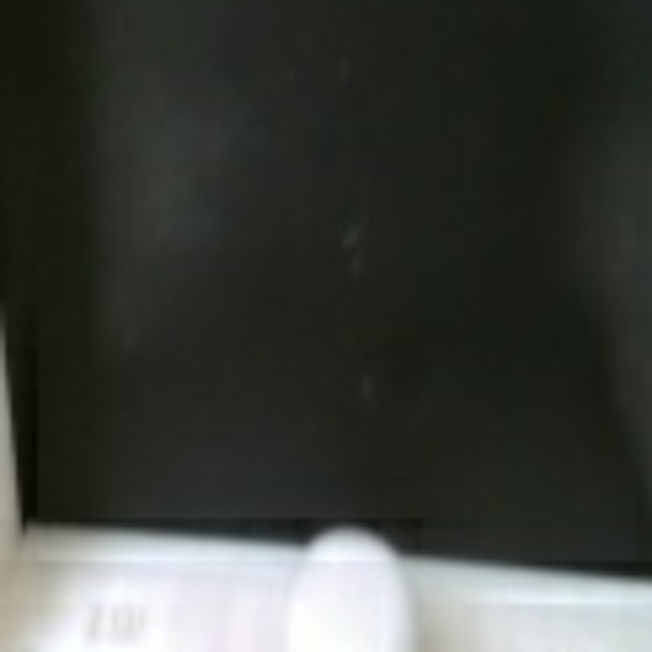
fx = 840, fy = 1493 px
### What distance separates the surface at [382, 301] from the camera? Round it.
0.13 m.

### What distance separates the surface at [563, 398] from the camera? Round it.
0.14 m.

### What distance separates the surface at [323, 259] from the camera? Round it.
0.13 m.

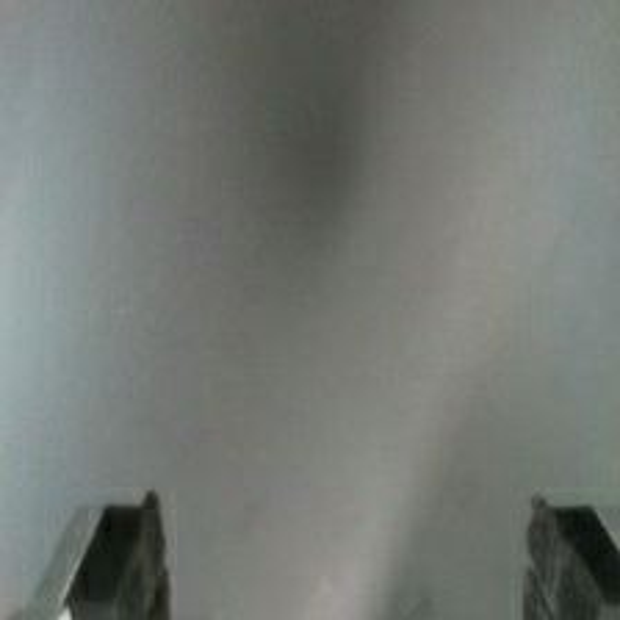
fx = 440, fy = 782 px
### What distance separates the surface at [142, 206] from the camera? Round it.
0.12 m.

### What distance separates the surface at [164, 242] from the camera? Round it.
0.12 m.

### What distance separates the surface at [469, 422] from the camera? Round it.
0.15 m.

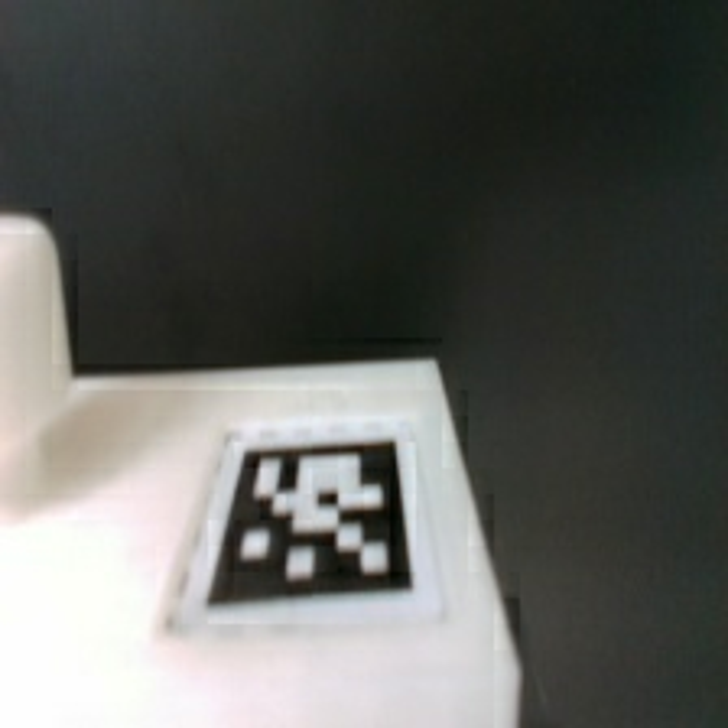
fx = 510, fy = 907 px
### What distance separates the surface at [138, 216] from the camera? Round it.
0.10 m.

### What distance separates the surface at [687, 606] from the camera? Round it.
0.12 m.

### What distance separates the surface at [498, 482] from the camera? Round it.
0.12 m.

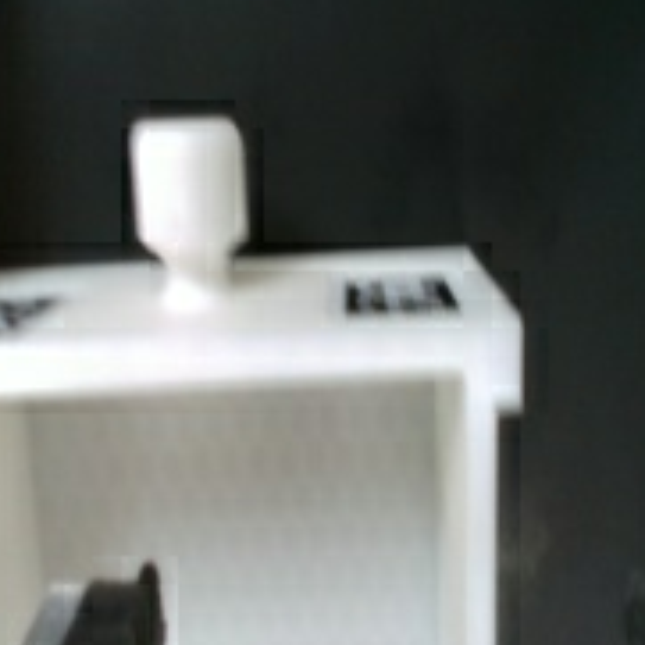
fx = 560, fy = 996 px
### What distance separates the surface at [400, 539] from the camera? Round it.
0.14 m.

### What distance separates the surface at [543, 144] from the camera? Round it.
0.13 m.

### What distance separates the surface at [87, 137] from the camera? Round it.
0.13 m.

